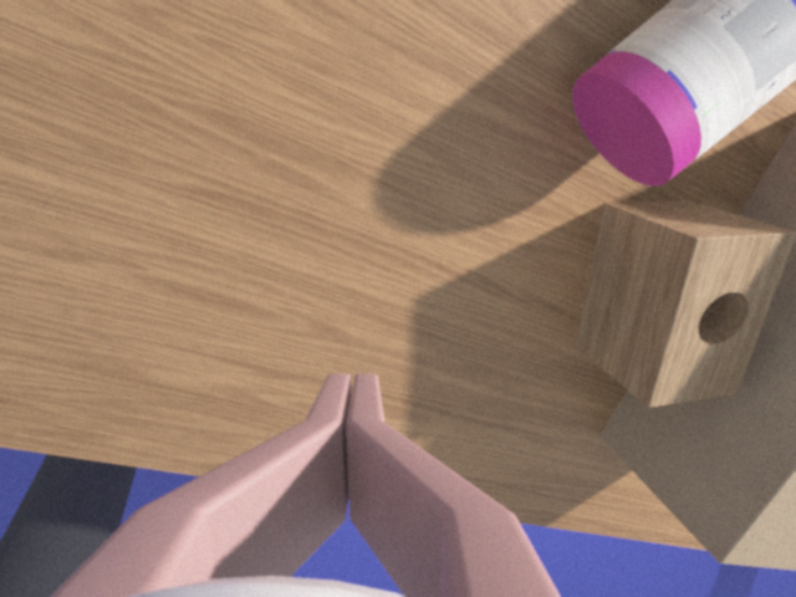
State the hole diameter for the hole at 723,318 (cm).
3.0 centimeters
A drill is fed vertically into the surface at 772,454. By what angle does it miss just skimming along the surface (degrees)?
0°
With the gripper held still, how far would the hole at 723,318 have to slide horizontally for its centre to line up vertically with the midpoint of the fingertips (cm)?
21.4 centimeters
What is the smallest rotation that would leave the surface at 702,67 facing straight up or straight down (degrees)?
28°
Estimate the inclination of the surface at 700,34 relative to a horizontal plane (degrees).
48°
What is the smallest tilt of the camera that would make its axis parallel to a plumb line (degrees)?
28°
